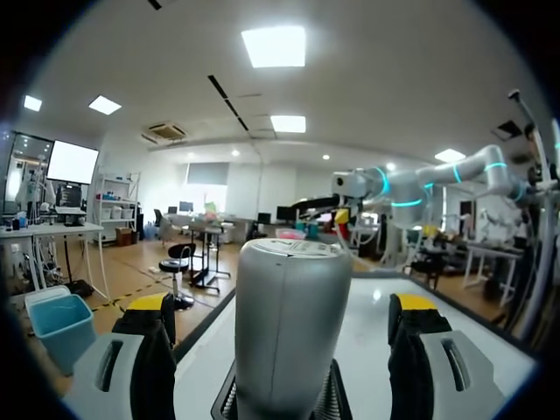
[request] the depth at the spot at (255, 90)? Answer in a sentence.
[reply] The depth is 212 cm.
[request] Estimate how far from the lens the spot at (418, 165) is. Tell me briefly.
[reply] Depth: 367 cm.
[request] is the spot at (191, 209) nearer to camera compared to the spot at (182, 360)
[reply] No.
